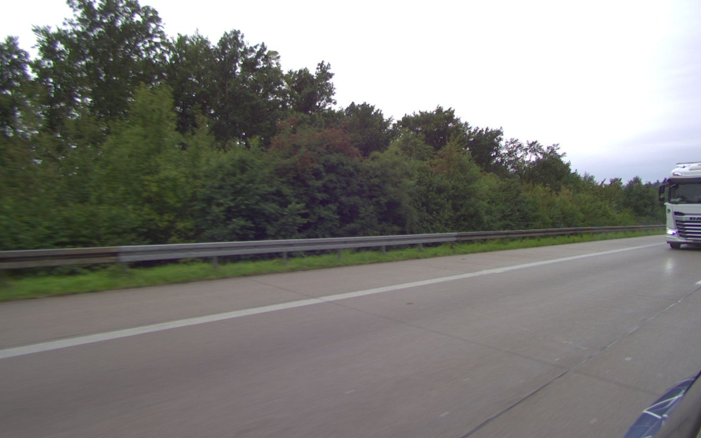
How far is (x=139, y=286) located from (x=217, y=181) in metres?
6.08

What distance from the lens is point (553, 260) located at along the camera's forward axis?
1332 cm

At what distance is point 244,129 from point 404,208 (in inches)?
1035

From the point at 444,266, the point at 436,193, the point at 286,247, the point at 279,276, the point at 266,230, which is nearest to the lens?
the point at 279,276

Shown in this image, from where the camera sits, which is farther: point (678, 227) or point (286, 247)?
point (678, 227)

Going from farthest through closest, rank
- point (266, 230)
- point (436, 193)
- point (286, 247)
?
point (436, 193)
point (266, 230)
point (286, 247)

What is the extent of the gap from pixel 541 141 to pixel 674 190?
191 feet

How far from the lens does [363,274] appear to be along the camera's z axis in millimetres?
9673

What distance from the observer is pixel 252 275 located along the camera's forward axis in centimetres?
927

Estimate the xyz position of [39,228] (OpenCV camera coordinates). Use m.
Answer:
(-7.38, 0.22, 9.25)

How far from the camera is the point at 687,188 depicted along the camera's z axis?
19469 mm

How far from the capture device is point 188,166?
541 inches

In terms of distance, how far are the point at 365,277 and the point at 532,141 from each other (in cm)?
7284

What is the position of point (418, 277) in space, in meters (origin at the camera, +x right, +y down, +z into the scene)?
(1.56, 1.29, 9.30)

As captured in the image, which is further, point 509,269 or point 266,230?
point 266,230

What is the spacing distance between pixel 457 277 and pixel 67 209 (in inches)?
410

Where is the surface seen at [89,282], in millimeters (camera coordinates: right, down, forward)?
(-5073, 1197, 7621)

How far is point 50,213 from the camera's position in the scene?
32.3 feet

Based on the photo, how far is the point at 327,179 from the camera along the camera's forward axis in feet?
52.9

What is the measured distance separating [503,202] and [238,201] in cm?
1907

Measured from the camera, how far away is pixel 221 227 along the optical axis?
1257 centimetres

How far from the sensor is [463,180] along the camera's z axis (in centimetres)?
2214
